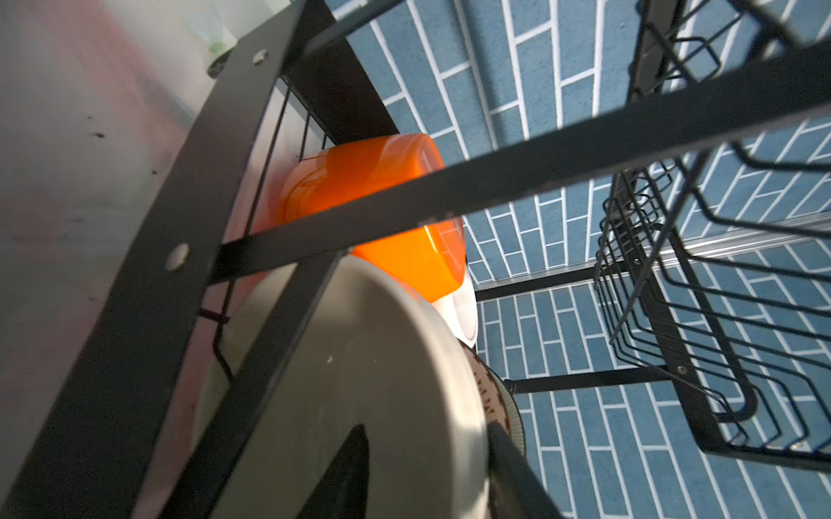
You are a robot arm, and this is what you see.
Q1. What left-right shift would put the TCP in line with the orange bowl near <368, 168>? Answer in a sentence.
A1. Measured left/right from the fingertips, the orange bowl near <368, 168> sits 3.0 cm left.

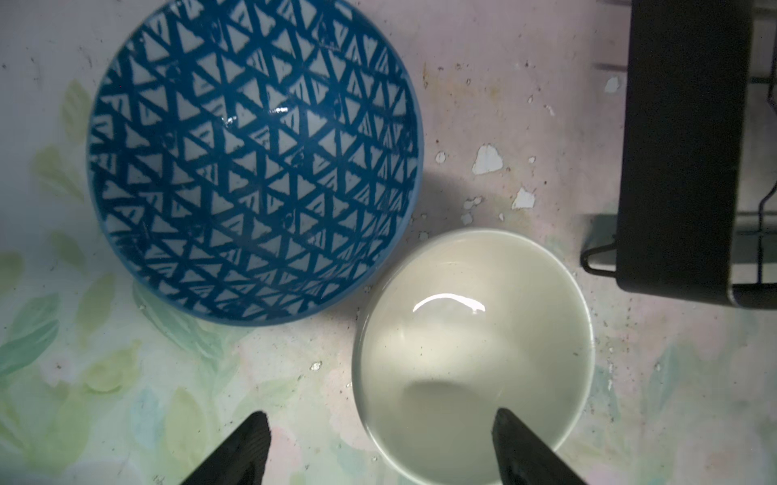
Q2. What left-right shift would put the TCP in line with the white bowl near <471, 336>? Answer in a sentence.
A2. Measured left/right from the fingertips, the white bowl near <471, 336> sits 6.2 cm right.

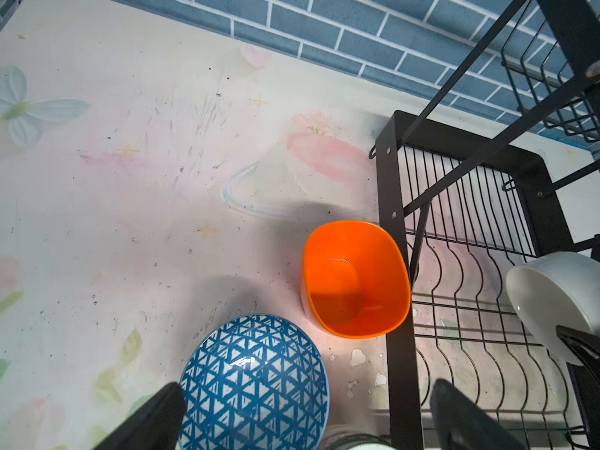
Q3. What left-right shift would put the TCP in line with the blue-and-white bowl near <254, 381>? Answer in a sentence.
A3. Measured left/right from the fingertips, the blue-and-white bowl near <254, 381> sits 4.9 cm left.

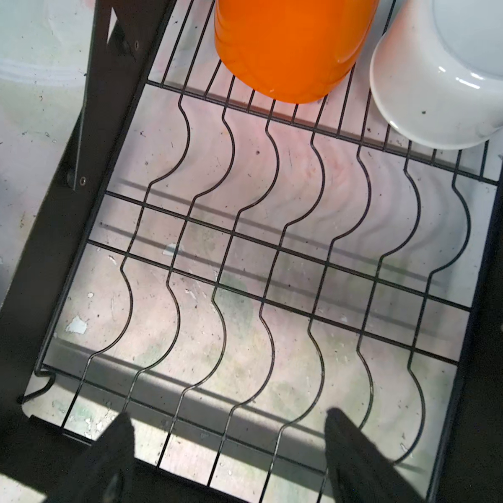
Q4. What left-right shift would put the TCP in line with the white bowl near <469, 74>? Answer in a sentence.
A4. Measured left/right from the fingertips, the white bowl near <469, 74> sits 13.8 cm right.

